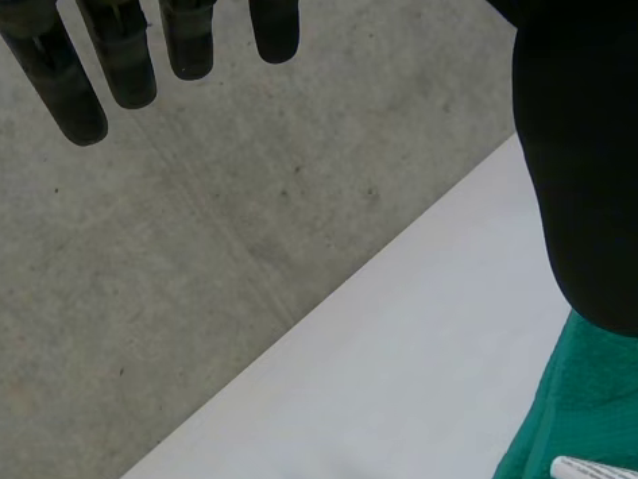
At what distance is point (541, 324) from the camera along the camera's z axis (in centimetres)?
38.6

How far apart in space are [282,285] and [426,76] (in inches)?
15.91

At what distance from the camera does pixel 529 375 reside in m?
0.346

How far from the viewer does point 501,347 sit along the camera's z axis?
0.391 meters

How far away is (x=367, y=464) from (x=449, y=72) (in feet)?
2.234

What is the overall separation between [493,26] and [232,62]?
0.467 metres

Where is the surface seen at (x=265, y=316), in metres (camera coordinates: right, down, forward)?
(-0.073, 0.104, 0.707)

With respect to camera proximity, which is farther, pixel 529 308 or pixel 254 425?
pixel 254 425

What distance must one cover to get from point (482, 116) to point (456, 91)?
62mm

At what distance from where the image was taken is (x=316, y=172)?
2.472ft

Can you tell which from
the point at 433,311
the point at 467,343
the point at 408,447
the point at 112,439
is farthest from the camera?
the point at 112,439

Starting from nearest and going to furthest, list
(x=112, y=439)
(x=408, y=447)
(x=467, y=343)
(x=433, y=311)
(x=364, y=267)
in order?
(x=408, y=447), (x=467, y=343), (x=433, y=311), (x=112, y=439), (x=364, y=267)

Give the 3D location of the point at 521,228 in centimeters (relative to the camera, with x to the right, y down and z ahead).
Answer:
(20.5, -1.1, 55.0)

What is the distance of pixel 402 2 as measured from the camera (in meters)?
0.833

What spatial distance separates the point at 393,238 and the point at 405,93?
8.78 inches

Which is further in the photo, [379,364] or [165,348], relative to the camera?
[165,348]

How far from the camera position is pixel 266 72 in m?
0.729

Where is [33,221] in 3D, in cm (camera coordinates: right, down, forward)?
(-32.9, -2.0, 59.3)

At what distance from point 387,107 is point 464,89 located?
15.2 centimetres

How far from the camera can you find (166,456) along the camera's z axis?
58.4cm

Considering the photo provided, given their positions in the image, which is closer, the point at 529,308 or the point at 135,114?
the point at 529,308

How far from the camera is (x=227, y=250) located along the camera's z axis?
0.691 metres

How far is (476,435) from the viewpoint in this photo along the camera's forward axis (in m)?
0.326
